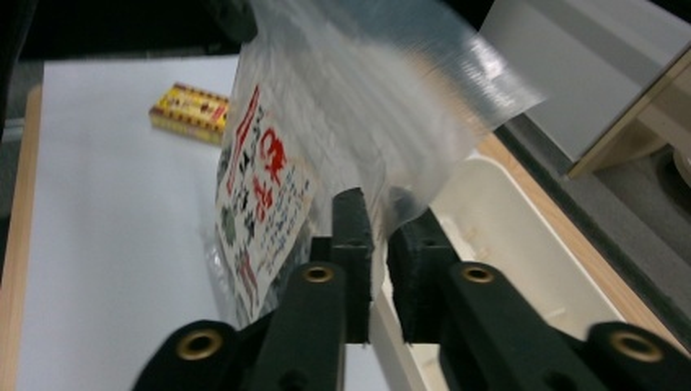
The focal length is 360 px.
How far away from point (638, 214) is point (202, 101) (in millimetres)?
1601

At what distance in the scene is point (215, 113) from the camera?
1.339 ft

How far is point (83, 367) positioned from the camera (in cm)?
25.6

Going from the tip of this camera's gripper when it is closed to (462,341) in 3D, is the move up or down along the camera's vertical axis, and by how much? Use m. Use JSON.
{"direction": "down", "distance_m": 0.021}

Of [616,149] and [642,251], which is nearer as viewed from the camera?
[642,251]

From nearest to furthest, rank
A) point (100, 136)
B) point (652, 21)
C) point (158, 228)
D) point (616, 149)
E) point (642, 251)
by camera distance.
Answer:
point (158, 228) → point (100, 136) → point (652, 21) → point (642, 251) → point (616, 149)

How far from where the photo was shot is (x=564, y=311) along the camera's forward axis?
28.1 centimetres

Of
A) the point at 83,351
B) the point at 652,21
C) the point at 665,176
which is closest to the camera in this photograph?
the point at 83,351

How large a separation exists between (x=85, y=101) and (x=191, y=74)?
0.13 meters

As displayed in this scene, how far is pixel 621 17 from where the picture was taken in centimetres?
108.7

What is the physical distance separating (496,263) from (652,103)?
120.3 cm

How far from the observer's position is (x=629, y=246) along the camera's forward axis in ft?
4.06

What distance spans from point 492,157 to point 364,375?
0.35 m

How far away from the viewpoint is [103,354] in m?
0.26

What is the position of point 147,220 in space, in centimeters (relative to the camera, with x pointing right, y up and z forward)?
(-18.8, -2.5, 33.6)

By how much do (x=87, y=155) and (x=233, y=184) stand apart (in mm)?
256

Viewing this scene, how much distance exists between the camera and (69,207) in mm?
331

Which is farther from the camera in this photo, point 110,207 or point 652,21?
point 652,21

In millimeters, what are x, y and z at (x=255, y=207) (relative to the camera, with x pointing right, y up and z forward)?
(-50, -7, 199)

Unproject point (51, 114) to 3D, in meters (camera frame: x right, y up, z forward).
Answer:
(-0.331, 0.090, 0.395)

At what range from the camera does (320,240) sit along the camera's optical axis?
91 millimetres

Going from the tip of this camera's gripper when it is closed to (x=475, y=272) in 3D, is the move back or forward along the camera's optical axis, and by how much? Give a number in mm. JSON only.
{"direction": "back", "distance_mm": 40}

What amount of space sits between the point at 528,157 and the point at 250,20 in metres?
1.51

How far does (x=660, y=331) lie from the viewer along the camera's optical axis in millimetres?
375

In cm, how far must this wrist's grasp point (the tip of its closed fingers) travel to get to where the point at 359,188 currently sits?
1.0

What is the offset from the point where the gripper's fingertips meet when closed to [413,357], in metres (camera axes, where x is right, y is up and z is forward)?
(0.039, -0.107, 0.134)
